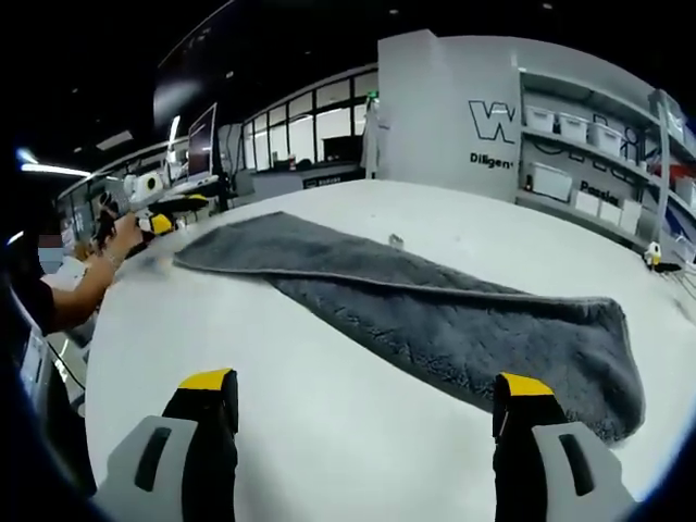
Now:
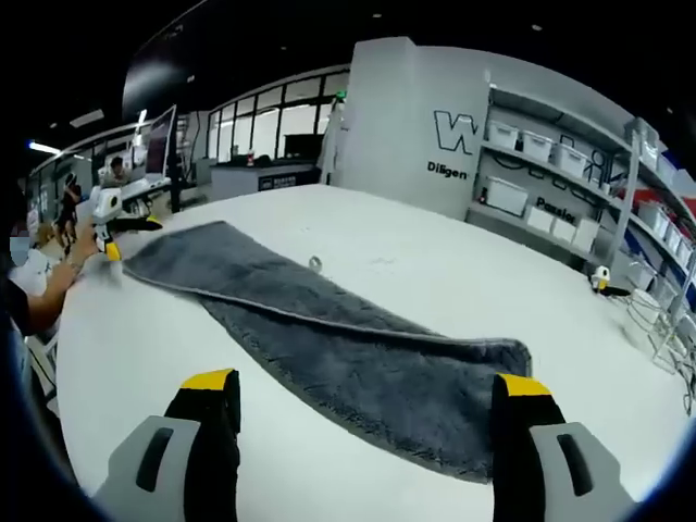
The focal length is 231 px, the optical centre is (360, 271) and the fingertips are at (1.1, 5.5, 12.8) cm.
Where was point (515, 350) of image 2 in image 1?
[611, 310]
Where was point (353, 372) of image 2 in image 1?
[476, 340]
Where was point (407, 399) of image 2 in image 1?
[533, 364]
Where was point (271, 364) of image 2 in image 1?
[379, 339]
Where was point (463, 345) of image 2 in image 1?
[570, 304]
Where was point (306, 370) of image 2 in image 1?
[422, 341]
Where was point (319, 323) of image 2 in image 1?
[424, 291]
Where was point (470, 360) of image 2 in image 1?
[575, 321]
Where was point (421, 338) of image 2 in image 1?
[532, 300]
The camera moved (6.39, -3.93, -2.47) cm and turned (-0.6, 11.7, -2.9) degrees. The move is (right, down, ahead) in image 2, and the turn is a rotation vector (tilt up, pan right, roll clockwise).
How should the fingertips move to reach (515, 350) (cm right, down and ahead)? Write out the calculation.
In image 1: (611, 310)
Lens distortion: large, but it has little effect on this depth
Without the rotation = (611, 310) rotated by (0.6, -11.7, 2.9) degrees = (524, 311)
Shift in y = 311 - 350 = -39 px
Pixels from centre = 311 - 271 = 40 px
Depth = (focal length × move down - pixels from centre × move ahead) / shift = (231 × (-3.93) - 40 × (-2.47)) / (-39) = (-907.83 - (-98.8)) / (-39) = -809.03 / (-39) = 20.7 cm
Right of the camera ≈ 17.6 cm
Down from the camera ≈ 9.0 cm
Offset = (right, down, depth) - fingertips = (17.6, 9.0, 20.7) - (1.1, 5.5, 12.8) = (16.5, 3.5, 7.9) cm
If I closed now, would that point be between the fingertips? no
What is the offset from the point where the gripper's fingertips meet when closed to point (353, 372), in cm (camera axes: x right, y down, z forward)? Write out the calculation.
In image 1: (476, 340)
Lens distortion: too large to triangulate
Depth ≈ 21.2 cm
Right of the camera ≈ -0.6 cm
Down from the camera ≈ 10.0 cm
Offset = (right, down, depth) - fingertips = (-0.6, 10.0, 21.2) - (1.1, 5.5, 12.8) = (-1.7, 4.5, 8.4) cm
If I closed now, would that point be between the fingertips? no
